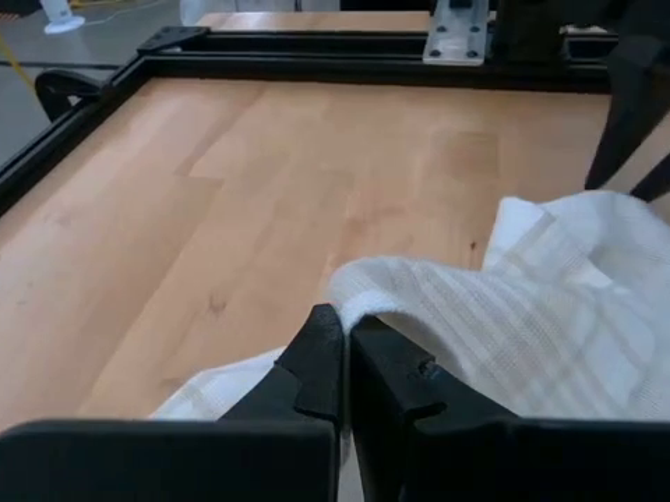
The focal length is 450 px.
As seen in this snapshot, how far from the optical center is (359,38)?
0.462m

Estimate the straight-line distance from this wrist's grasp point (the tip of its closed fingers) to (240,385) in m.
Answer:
0.115

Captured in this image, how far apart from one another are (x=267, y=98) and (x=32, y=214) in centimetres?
22.5

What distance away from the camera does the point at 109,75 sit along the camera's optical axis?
43.1 cm

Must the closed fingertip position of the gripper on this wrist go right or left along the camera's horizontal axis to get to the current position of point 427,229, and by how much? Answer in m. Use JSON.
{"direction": "right", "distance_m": 0.056}

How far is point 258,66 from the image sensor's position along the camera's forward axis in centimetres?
44.4

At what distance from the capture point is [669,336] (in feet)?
0.704

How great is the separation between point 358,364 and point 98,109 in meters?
0.423

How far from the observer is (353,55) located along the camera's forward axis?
0.439 meters

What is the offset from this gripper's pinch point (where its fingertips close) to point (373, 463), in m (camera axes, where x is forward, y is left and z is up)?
(-0.030, -0.006, -0.017)

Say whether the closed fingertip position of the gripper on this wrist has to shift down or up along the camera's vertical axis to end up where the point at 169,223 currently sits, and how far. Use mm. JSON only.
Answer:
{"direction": "up", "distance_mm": 39}

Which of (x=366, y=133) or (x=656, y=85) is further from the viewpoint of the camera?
(x=366, y=133)

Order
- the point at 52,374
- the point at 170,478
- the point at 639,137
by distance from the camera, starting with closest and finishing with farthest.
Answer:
1. the point at 170,478
2. the point at 52,374
3. the point at 639,137

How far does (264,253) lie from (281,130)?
14.4cm

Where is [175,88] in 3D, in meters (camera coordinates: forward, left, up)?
(0.451, 0.164, 0.166)

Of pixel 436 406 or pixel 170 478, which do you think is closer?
pixel 170 478

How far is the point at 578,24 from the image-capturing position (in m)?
0.283

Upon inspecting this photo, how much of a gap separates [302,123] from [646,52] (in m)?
0.235

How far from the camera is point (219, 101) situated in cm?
42.5

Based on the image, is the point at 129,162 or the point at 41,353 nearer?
the point at 41,353

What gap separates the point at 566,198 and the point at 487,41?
22.8 centimetres

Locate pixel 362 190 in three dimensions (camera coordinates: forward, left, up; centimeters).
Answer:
(31.8, -1.8, 4.2)

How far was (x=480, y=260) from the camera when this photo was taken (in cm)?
26.8

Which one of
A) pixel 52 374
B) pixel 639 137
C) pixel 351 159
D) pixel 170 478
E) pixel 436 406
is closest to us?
pixel 170 478

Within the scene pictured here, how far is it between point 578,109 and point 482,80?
0.080m

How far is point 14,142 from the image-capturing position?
2169 mm

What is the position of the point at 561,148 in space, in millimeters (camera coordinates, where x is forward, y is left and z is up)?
(339, -162, 74)
